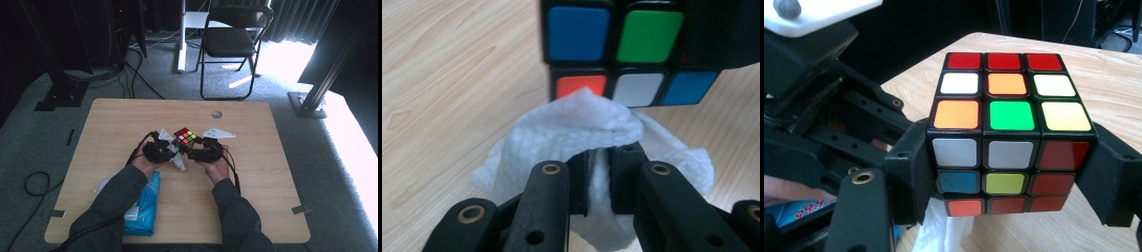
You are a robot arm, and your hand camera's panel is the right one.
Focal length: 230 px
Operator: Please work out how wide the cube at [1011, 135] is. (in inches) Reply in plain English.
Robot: Measured across, the cube at [1011, 135] comes to 2.2 in.
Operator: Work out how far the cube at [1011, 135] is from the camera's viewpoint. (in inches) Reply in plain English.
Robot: The range from the camera to the cube at [1011, 135] is 2.9 in.
